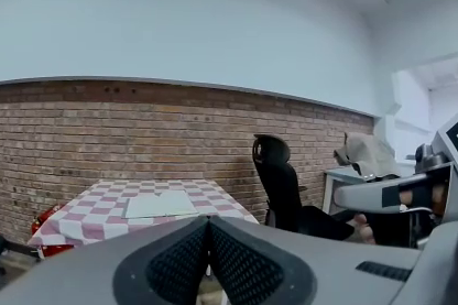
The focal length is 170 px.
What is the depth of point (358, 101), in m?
1.53
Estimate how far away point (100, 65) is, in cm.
90.5
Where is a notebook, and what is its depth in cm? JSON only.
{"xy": [172, 203], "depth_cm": 73.2}
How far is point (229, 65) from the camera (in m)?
1.12
